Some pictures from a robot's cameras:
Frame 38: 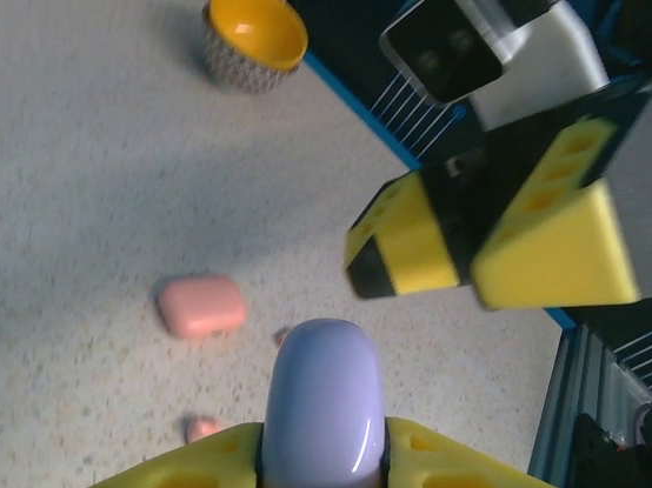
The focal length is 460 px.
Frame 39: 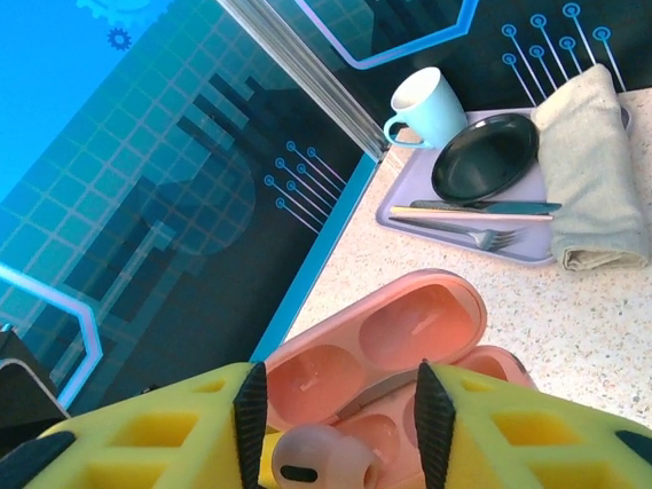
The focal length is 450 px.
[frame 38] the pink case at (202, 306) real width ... 2.4 inches
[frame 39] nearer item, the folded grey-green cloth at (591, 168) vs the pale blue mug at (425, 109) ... the folded grey-green cloth
